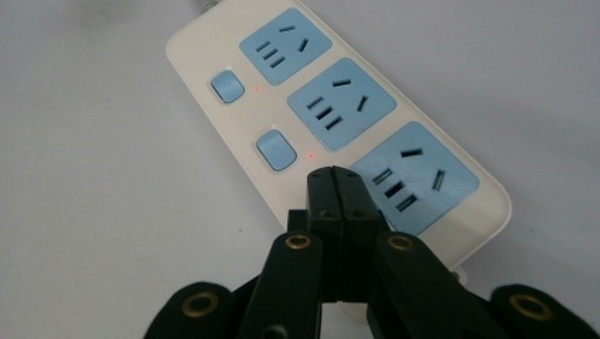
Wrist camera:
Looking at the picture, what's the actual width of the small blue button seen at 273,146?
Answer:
Maybe 0.011 m.
